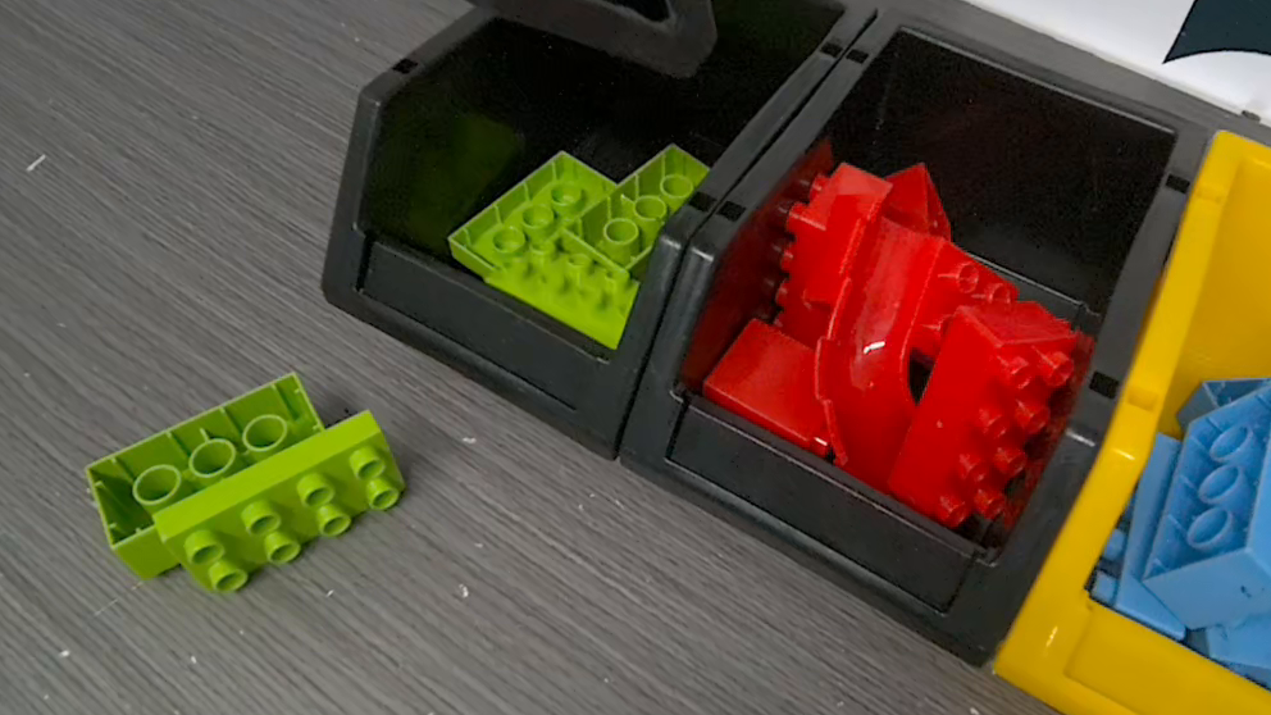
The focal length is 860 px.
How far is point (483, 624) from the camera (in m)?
0.263
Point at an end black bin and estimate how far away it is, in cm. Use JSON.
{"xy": [1065, 173], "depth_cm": 30.9}
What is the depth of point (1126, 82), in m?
0.452
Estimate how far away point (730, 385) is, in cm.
26.1
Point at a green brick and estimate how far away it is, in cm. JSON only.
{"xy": [296, 499], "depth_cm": 25.8}
